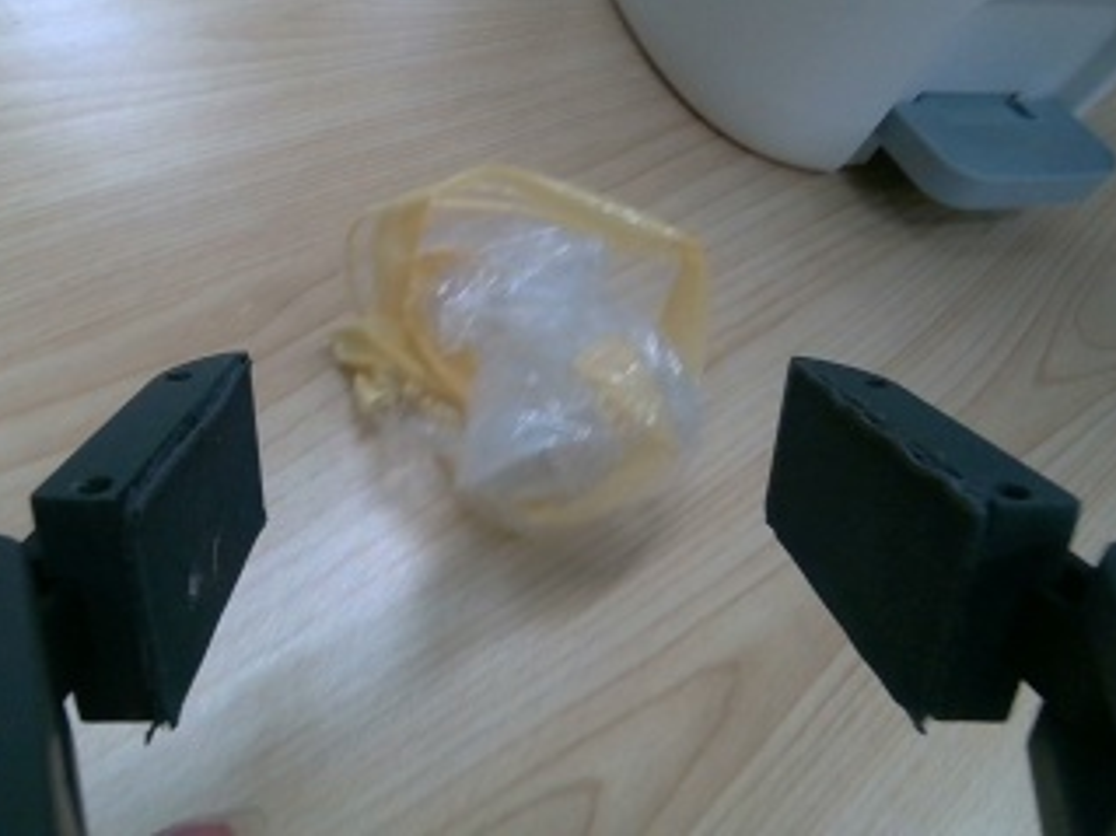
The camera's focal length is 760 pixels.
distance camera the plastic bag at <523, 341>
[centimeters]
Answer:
15.4 centimeters
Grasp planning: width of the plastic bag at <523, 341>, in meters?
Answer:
0.081 meters
